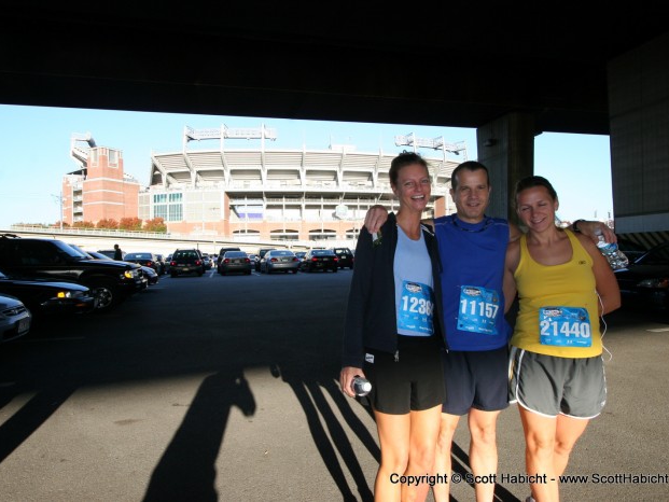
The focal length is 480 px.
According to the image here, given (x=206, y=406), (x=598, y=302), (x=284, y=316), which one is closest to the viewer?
(x=598, y=302)

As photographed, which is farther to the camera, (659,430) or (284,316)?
(284,316)

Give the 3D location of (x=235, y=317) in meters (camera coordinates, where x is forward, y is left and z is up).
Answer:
(10.74, 2.23, -1.49)

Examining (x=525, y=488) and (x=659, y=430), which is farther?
(x=659, y=430)

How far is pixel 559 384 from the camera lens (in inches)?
94.4

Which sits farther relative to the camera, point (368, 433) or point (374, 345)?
point (368, 433)

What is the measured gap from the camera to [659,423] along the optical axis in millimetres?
4052

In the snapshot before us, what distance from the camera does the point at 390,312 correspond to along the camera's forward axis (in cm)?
225

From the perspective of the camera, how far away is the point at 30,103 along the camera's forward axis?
17.6m

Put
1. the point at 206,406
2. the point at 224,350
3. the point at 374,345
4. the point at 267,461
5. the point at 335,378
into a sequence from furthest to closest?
the point at 224,350 > the point at 335,378 > the point at 206,406 > the point at 267,461 > the point at 374,345

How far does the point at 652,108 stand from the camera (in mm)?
16057

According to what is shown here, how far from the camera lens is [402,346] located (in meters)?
2.28

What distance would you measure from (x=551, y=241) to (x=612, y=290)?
0.46m

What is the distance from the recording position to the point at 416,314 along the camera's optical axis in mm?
2323

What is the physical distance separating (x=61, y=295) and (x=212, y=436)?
6799mm

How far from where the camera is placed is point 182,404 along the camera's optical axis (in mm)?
4817

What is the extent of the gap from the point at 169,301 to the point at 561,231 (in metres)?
13.4

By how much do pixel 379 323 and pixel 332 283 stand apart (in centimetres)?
1752

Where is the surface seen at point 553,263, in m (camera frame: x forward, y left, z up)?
(2.51, -1.16, -0.07)

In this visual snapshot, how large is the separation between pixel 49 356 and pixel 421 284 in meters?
6.81

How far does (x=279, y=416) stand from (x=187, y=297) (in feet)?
37.9

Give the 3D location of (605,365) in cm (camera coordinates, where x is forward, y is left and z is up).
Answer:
(596, -341, -144)

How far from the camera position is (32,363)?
21.8ft
